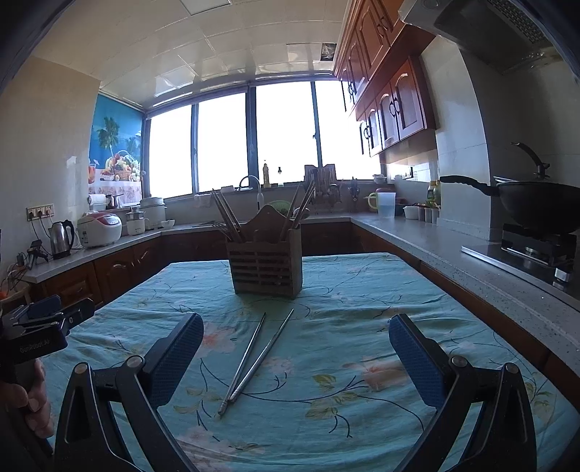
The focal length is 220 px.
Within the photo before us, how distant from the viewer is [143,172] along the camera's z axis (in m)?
2.089

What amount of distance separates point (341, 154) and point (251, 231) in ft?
7.204

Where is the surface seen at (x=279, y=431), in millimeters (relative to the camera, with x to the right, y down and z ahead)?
(-13, 158, 144)

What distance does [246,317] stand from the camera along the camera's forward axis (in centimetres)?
35.2

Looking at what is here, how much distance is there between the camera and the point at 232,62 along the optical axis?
1509 mm

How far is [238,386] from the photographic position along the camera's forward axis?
0.196m

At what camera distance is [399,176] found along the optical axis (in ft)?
5.458

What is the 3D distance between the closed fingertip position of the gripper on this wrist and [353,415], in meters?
0.128

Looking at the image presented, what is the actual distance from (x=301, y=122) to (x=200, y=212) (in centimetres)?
149.7

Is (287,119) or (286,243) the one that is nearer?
(286,243)

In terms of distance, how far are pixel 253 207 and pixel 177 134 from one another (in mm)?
1353

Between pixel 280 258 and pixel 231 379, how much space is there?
237mm

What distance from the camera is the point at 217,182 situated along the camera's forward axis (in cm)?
233.2

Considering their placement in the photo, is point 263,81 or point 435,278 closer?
point 435,278

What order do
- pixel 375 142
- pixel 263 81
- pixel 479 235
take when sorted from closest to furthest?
pixel 479 235
pixel 375 142
pixel 263 81

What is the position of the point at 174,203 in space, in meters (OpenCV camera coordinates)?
(-1.316, -0.486, 2.167)

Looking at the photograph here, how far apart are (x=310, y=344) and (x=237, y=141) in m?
2.469

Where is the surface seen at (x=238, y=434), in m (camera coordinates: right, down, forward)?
(-0.048, 0.162, 0.138)

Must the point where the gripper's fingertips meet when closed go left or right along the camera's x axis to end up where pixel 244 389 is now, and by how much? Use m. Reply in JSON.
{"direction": "left", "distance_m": 0.053}

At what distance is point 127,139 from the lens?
170.3cm

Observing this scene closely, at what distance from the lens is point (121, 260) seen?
42.06 inches

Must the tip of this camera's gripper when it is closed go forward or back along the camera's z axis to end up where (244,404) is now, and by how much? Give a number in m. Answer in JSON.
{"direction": "forward", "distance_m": 0.046}

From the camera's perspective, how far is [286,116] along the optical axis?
86.74 inches

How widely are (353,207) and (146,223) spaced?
5.981 feet

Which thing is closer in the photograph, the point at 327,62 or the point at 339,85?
the point at 327,62

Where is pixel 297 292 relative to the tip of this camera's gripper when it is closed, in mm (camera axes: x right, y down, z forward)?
(6, 50, 301)

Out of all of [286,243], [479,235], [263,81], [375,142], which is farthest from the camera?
[263,81]
